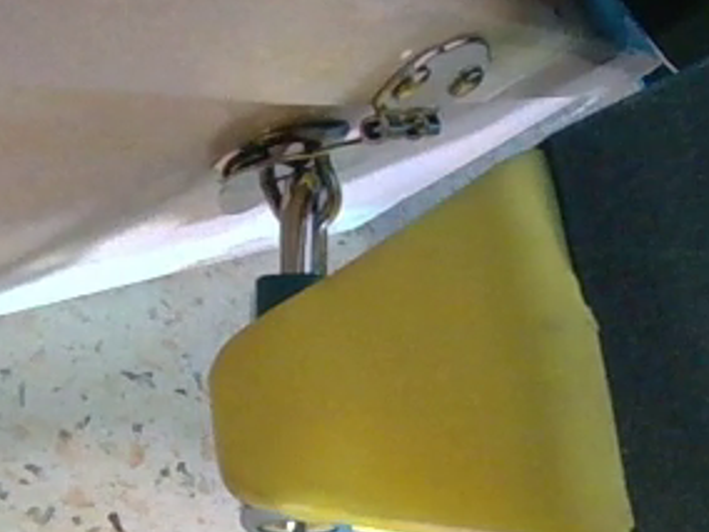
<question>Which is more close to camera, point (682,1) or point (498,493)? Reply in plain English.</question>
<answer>Pretty sure it's point (498,493).</answer>
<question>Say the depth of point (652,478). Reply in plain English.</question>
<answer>Close to 8.1 cm.</answer>
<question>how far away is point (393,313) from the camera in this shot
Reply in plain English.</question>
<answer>Estimated at 9.5 cm.</answer>
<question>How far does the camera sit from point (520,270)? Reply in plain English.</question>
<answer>That's 8.8 cm.</answer>
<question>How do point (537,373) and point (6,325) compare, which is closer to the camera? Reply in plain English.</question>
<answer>Point (537,373).</answer>
